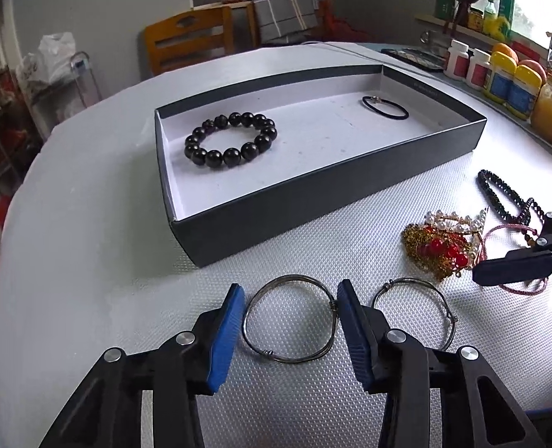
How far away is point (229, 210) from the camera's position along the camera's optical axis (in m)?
0.122

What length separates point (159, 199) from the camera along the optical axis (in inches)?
7.41

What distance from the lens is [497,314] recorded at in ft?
0.340

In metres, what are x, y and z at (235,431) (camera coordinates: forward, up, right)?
(0.087, -0.094, -0.020)

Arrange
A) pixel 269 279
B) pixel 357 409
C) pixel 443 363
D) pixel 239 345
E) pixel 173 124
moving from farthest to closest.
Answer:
pixel 173 124 → pixel 269 279 → pixel 239 345 → pixel 357 409 → pixel 443 363

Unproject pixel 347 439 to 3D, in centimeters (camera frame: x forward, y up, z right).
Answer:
(8.0, -9.6, 3.0)

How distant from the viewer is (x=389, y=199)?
0.170m

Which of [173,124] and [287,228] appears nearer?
[287,228]

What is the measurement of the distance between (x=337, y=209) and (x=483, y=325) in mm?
122

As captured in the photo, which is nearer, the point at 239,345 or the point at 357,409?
the point at 357,409

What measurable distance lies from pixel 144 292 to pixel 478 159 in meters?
0.319

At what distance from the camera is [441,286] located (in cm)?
12.3

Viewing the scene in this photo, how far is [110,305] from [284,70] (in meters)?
0.416

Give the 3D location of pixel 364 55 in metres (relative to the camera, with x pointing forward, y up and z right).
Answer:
(0.462, 0.385, 0.195)

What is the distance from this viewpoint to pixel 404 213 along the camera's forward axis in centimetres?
16.1

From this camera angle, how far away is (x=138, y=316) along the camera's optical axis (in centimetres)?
12.7

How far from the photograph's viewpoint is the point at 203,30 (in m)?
0.893

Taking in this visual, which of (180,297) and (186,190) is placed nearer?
(180,297)

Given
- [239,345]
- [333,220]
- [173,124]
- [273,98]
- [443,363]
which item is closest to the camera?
[443,363]

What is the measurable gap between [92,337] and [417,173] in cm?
26.3

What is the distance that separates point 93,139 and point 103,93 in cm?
99.2

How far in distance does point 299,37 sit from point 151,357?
132.1 cm

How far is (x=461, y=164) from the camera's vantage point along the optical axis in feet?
0.641
